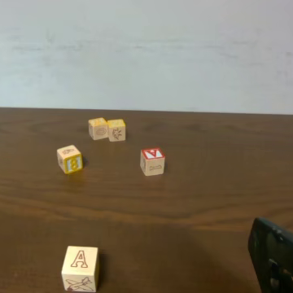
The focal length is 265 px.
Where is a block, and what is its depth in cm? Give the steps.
Location: (81, 268)
Edge pixels: (62, 268), (97, 269)
Size in pixels = √((97 - 62)² + (269 - 268)²) = 35 px
True size ≈ 3.2 cm
Distance from the camera = focal length × true size / size in pixels = 265 × 3.2 / 35 = 24.2 cm
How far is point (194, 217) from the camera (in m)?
0.322
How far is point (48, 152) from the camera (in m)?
0.460
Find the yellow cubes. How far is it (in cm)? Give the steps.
Location: (104, 130)
Edge pixels: (96, 118), (100, 139)
Size in pixels = √((100 - 96)² + (139 - 118)²) = 21 px
True size ≈ 3.9 cm
Distance from the camera = focal length × true size / size in pixels = 265 × 3.9 / 21 = 49.2 cm
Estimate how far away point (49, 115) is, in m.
0.597
